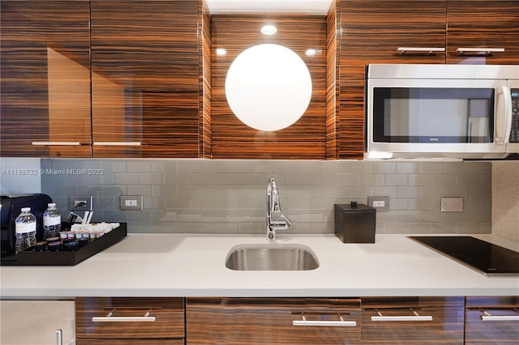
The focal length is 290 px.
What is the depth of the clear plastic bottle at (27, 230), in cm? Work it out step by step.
Edge pixels: (25, 207), (25, 249)
Actual span ~ 20.1 cm
Span in pixels = 249 - 207 = 42 px
Distance = focal length * actual span / span in pixels = 290 * 20.1 / 42 = 138.8 cm
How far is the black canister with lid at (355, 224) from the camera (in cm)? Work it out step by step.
Edge pixels: (334, 222), (376, 222)
Actual span ~ 22.6 cm
Span in pixels = 376 - 334 = 42 px
Distance = focal length * actual span / span in pixels = 290 * 22.6 / 42 = 156.0 cm
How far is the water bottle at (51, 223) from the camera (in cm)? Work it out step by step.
Edge pixels: (51, 202), (52, 237)
Actual span ~ 18.0 cm
Span in pixels = sqrt((52 - 51)**2 + (237 - 202)**2) = 35 px
Distance = focal length * actual span / span in pixels = 290 * 18.0 / 35 = 149.1 cm
